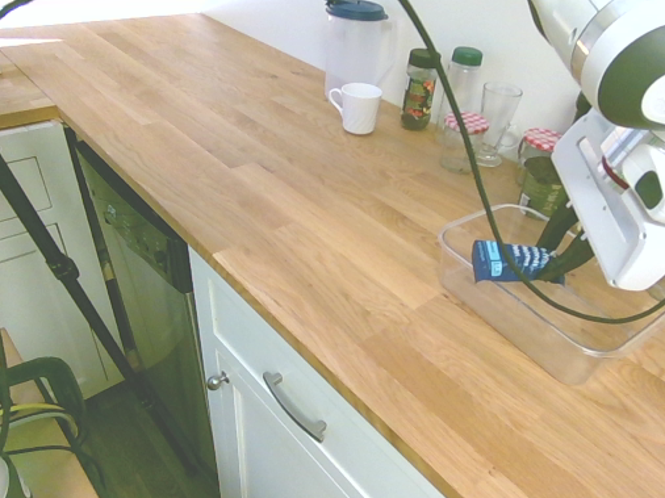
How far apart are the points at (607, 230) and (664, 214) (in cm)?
7.6
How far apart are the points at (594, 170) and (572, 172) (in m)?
0.032
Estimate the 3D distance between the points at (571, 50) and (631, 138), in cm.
10.4
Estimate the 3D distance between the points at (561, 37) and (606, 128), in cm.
14.6
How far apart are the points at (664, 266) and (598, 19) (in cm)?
22.1
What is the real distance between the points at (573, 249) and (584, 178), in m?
0.075
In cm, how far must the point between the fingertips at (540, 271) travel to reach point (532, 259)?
1.7
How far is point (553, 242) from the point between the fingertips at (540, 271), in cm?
4.2
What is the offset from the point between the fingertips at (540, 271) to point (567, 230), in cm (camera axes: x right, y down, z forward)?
1.6, -4.7, -3.8
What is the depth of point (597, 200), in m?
0.514
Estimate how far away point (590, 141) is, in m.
0.540
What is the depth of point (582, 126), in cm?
55.2
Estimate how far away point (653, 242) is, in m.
0.436
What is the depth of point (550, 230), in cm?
59.2
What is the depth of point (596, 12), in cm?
37.6
